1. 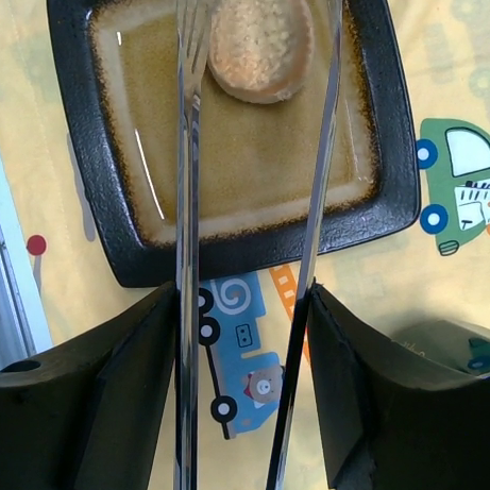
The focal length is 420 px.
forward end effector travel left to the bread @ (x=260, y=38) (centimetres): 17
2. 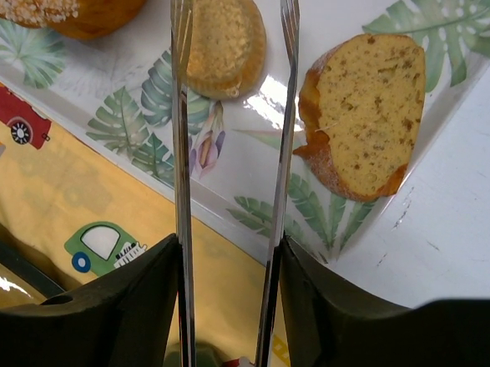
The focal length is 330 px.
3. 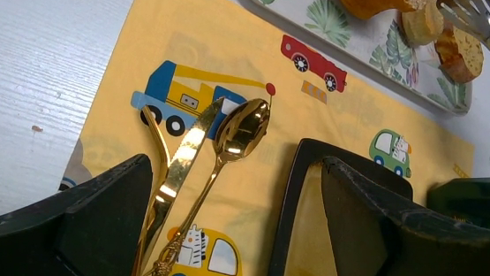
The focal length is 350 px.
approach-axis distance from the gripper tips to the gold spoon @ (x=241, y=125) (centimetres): 12
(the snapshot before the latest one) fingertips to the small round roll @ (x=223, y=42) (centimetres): 13
